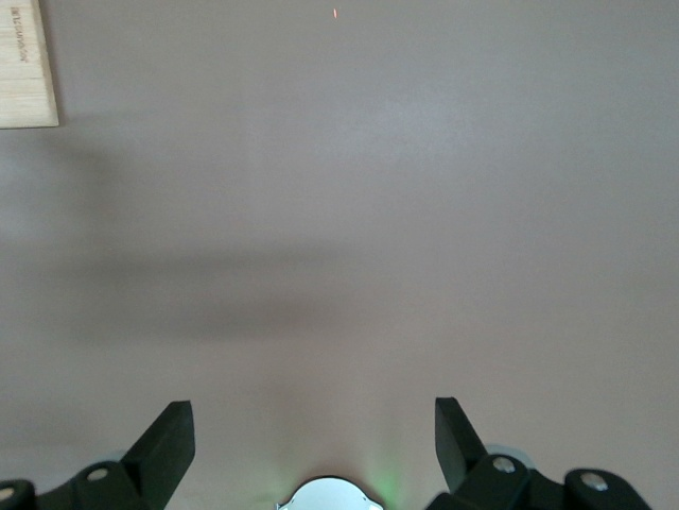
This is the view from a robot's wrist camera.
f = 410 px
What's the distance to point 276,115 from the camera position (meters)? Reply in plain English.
Looks like 0.598 metres.
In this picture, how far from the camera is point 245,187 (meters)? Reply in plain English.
Roughly 0.618 metres.
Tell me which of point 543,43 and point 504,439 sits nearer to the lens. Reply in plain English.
Point 543,43 is nearer the lens.
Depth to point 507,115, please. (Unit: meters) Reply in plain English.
About 0.595 metres.
